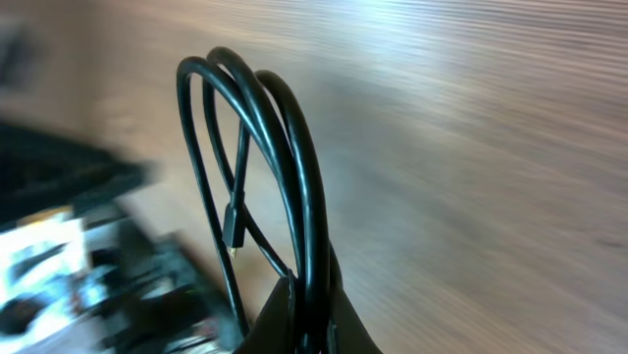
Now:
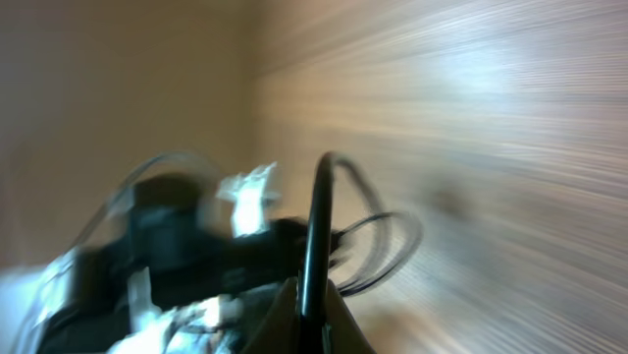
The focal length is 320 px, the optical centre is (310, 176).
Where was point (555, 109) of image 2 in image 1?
[450, 24]
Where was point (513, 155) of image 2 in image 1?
[394, 82]
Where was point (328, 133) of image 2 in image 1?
[184, 32]
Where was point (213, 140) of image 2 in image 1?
[25, 25]
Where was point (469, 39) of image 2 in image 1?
out of view
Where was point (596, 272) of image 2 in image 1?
[455, 224]
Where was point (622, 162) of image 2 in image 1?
[506, 101]
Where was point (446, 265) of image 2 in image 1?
hidden
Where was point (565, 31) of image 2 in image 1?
out of view
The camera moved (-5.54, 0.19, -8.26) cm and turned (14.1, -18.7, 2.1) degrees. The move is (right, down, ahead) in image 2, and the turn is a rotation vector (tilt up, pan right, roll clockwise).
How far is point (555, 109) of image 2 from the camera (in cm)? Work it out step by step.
Match in image 1: (450, 24)
Lens distortion: small
With the camera's turn undone = (450, 24) rotated by (-14.1, 18.7, -2.1) degrees = (573, 83)
Parallax in y = 83 - 109 = -26 px
Pixels from centre = 83 - 176 = -93 px
Depth = (focal length * move down - pixels from centre * move ahead) / parallax = (320 * 0.19 - (-93) * (-8.26)) / (-26) = (60.8 - 768.18) / (-26) = -707.38 / (-26) = 27.2 cm
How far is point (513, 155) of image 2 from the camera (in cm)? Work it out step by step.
Match in image 1: (394, 82)
Lens distortion: small
With the camera's turn undone = (394, 82) rotated by (-14.1, 18.7, -2.1) degrees = (511, 151)
Parallax in y = 151 - 155 = -4 px, too small to triangulate
Depth by eye: about 29.8 cm
